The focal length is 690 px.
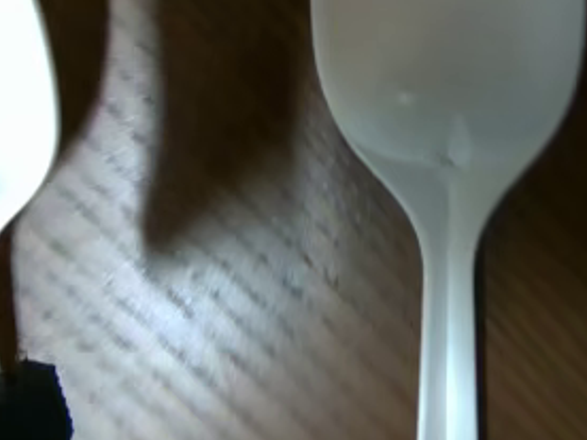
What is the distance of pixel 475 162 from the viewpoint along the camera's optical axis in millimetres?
103

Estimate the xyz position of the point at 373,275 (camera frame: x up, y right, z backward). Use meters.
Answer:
(-0.009, 0.014, -0.116)

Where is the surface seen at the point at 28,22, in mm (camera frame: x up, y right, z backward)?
(27, -36, -97)

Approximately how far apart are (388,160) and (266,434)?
0.195ft

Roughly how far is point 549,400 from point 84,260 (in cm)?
8.5

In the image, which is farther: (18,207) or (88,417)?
(88,417)

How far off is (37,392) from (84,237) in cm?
3.0

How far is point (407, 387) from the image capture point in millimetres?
125

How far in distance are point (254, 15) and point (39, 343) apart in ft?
0.236

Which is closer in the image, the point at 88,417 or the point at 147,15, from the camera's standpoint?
the point at 147,15

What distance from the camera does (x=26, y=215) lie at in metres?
0.120

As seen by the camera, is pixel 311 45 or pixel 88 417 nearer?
pixel 311 45

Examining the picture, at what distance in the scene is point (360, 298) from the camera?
0.388 feet

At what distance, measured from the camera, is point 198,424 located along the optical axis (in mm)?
135

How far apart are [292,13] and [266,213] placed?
3.3cm

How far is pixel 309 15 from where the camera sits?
0.324 feet

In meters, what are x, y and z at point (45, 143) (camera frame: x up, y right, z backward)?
(0.012, -0.036, -0.107)

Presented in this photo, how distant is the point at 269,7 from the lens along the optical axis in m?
0.099

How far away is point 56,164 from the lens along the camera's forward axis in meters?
0.116

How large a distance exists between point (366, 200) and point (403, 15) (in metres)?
0.030

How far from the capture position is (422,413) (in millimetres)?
124
